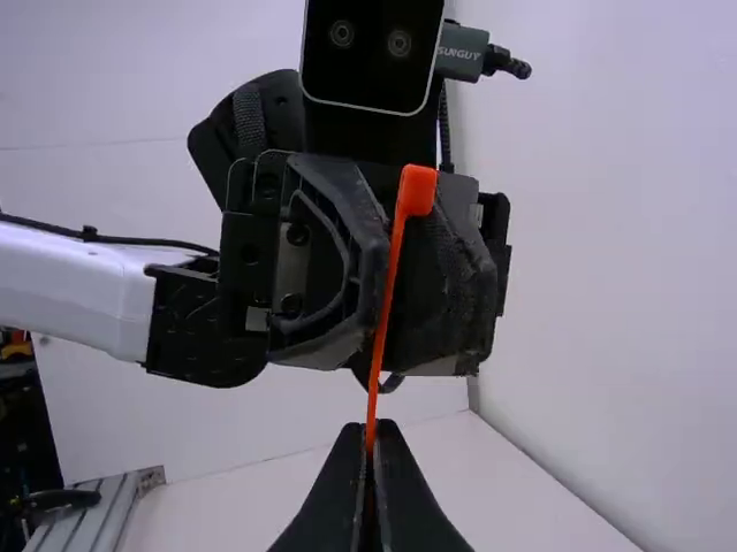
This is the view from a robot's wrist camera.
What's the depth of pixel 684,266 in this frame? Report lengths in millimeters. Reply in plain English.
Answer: Pixel 684,266 sits about 493mm away.
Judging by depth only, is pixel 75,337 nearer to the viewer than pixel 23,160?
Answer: Yes.
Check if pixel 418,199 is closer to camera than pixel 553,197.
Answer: Yes.
